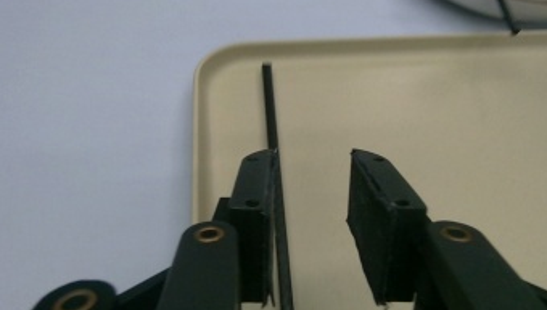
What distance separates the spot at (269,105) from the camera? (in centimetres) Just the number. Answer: 20.4
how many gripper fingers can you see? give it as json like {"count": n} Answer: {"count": 2}
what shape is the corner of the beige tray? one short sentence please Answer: the tray's corner is rounded.
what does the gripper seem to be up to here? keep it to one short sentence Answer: it looks like it's picking up or placing a thin black stick on a beige tray.
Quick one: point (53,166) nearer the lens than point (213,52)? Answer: Yes.
